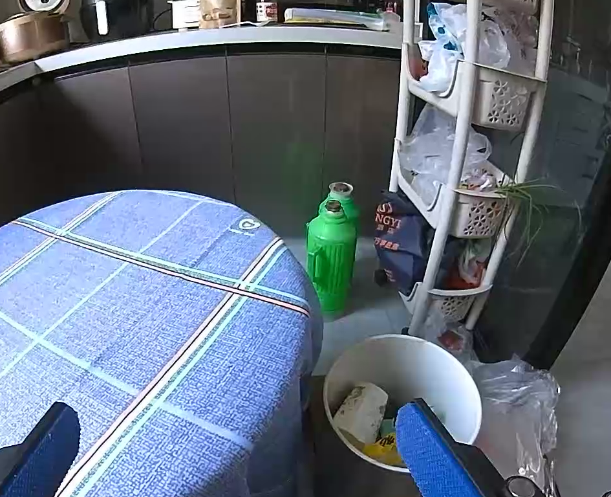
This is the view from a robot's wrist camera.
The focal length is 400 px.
Query: If you measured straight from the surface at x=335, y=124 to the surface at x=483, y=44 with a ruler, what would you get? Measure in m.
Result: About 0.639 m apart.
Query: how much behind the surface at x=483, y=44 is the surface at x=335, y=124
Measure in m.
Result: Approximately 0.583 m.
Query: Of the surface at x=404, y=430 and the surface at x=360, y=151, which sits deeper in the scene?
Result: The surface at x=360, y=151, by depth.
